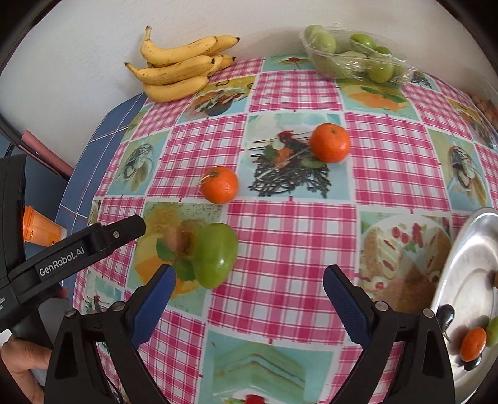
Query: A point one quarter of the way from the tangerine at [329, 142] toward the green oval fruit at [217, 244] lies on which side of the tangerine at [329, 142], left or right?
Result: left
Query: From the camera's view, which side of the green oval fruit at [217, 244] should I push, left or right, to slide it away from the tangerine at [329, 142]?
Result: right
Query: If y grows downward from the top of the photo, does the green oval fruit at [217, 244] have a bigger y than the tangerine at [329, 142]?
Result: yes
